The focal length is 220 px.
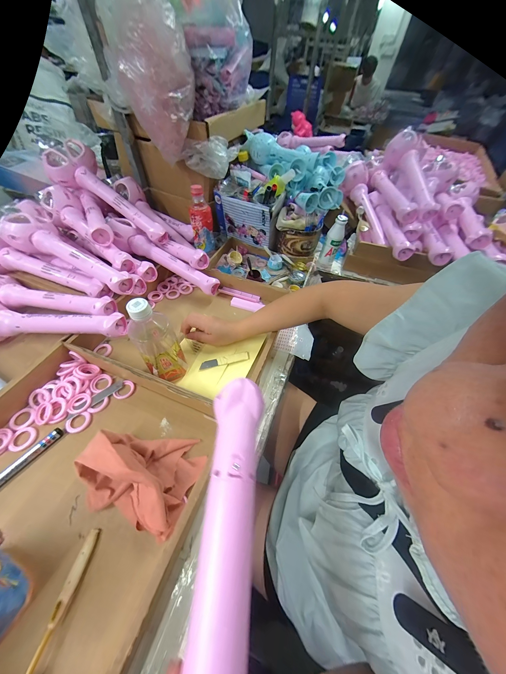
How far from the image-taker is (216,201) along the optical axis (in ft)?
2.12

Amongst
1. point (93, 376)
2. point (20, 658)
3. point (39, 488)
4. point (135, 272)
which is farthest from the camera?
point (135, 272)

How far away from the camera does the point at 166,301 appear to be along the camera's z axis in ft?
1.91

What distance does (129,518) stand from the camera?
11.89 inches

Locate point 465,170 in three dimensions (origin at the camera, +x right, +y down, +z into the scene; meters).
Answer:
(0.988, -0.773, 1.017)

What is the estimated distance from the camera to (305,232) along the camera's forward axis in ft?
2.08

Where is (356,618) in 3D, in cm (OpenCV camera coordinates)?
(9.6, 26.2, 20.4)

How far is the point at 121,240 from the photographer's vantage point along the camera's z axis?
0.57 metres

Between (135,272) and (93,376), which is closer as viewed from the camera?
(93,376)

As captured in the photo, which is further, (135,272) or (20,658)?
(135,272)

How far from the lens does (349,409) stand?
12.45 inches

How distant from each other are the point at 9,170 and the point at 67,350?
93.7 cm

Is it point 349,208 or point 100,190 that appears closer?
point 100,190

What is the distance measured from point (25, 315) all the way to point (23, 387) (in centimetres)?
14.7

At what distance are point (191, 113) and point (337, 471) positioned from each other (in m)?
0.78

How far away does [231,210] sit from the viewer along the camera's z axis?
0.63 meters

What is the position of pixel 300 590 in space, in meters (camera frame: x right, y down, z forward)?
(0.074, 0.393, 0.339)

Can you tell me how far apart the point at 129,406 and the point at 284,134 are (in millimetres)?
1378

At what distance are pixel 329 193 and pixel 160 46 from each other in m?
0.43

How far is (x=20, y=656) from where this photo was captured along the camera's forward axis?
9.08 inches

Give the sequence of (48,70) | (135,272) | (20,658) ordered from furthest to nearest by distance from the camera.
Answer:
(48,70), (135,272), (20,658)

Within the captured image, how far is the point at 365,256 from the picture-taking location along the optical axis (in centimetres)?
67.3

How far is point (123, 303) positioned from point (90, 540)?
43.5 centimetres
